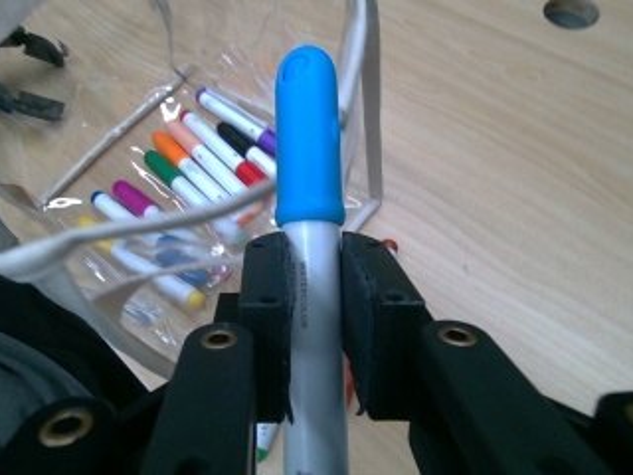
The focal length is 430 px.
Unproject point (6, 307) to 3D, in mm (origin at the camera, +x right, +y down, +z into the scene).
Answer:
(-310, 71, 401)

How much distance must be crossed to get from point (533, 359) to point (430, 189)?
14.5 cm

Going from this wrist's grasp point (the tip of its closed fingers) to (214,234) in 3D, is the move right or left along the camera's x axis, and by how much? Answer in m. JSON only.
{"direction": "left", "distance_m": 0.080}

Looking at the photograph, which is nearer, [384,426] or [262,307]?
[262,307]

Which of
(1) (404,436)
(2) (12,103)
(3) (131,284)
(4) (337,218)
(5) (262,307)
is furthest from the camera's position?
(2) (12,103)

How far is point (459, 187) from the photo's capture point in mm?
362

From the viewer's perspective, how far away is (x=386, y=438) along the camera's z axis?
0.919ft

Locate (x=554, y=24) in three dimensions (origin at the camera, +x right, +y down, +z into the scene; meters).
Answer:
(0.231, -0.208, 0.441)

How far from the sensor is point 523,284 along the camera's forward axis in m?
0.324

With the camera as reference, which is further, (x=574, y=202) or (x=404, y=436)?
(x=574, y=202)

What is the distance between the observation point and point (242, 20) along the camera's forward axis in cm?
46.4

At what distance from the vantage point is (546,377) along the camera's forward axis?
296 millimetres

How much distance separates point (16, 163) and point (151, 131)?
136mm

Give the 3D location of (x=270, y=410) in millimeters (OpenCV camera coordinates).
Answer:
(-8, 30, 74)

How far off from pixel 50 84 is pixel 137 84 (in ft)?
0.335

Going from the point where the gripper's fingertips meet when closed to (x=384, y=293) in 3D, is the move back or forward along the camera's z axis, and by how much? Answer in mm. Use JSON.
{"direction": "back", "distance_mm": 39}

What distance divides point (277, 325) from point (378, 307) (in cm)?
1.7

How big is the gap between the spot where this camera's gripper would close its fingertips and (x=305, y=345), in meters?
0.028

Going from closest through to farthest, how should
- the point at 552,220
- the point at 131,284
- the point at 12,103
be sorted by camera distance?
the point at 131,284 < the point at 552,220 < the point at 12,103

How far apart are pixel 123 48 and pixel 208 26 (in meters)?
0.097

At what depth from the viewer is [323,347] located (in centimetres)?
9.0

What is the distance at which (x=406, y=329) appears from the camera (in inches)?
2.88

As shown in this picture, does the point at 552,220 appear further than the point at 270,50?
No

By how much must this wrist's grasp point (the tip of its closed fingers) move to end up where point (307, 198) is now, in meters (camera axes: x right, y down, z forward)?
(0.000, -0.015, -0.015)

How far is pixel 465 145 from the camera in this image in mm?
380

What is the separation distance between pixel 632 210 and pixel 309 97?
0.344 metres

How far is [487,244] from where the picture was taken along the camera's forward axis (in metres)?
0.339
